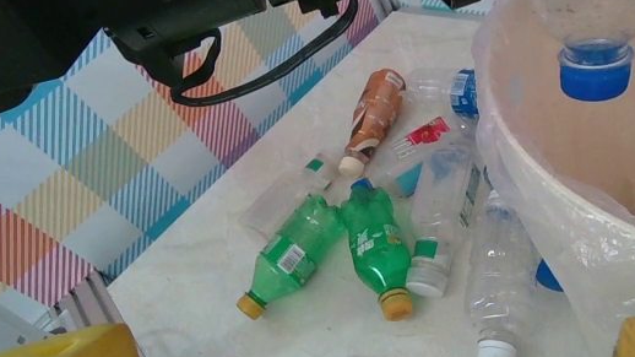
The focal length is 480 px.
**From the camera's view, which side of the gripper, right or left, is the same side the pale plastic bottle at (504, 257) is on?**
Right

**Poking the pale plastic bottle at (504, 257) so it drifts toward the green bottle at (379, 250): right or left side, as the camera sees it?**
Right

